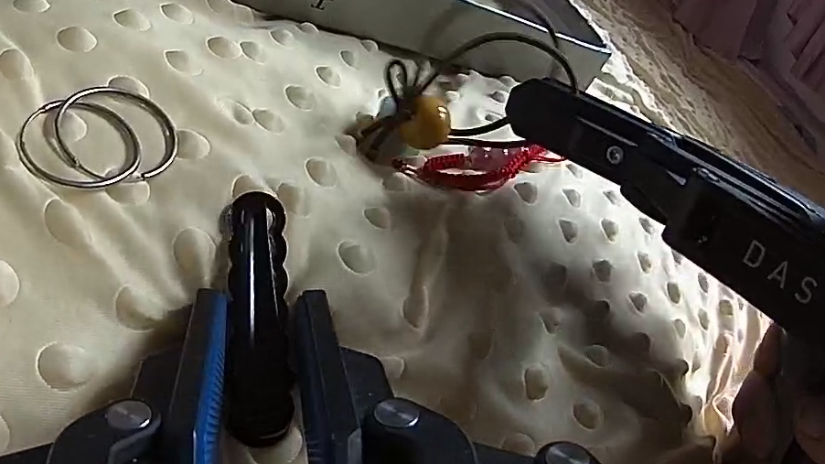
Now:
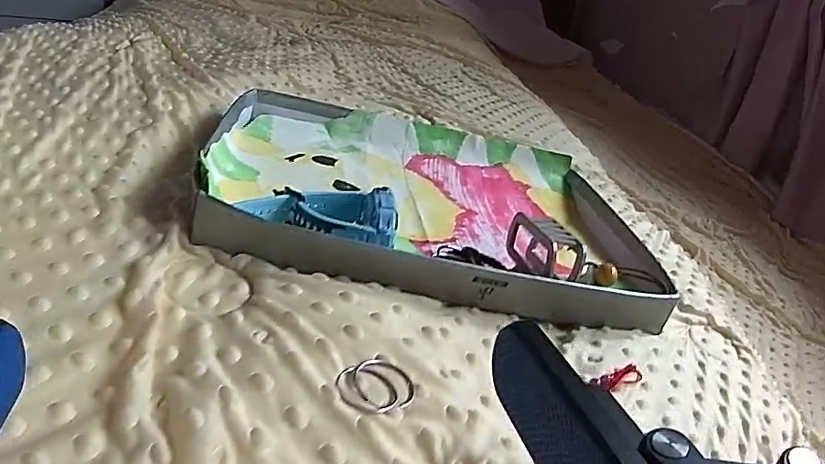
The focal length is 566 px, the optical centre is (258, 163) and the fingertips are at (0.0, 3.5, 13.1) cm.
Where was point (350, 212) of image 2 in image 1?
out of view
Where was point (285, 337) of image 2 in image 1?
out of view
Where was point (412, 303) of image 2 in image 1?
[201, 5]
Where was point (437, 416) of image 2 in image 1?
[218, 199]
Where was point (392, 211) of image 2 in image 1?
out of view
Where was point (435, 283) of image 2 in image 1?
out of view
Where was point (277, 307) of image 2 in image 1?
out of view
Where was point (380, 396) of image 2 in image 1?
[106, 157]
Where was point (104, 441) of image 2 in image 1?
out of view
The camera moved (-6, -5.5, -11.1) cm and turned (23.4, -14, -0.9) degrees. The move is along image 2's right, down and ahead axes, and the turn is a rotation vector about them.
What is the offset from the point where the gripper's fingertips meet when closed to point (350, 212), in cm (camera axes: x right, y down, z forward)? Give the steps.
In image 1: out of view, so can't triangulate
Depth ≈ 38.1 cm
Right of the camera = (x - centre x) * depth / focal length = (350 - 258) * 38.1 / 566 = 6.2 cm
Down from the camera = (y - centre y) * depth / focal length = (212 - 163) * 38.1 / 566 = 3.3 cm
From the fingertips = (right, down, depth) - fingertips = (6.2, 3.3, 38.1) - (0.0, 3.5, 13.1) = (6.2, -0.2, 25.0) cm
Between the fingers? no
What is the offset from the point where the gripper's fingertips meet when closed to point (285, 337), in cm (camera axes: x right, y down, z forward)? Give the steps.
In image 1: out of view, so can't triangulate
Depth ≈ 25.9 cm
Right of the camera ≈ 1.3 cm
Down from the camera ≈ 8.2 cm
From the fingertips = (right, down, depth) - fingertips = (1.3, 8.2, 25.9) - (0.0, 3.5, 13.1) = (1.3, 4.7, 12.8) cm
Between the fingers? no
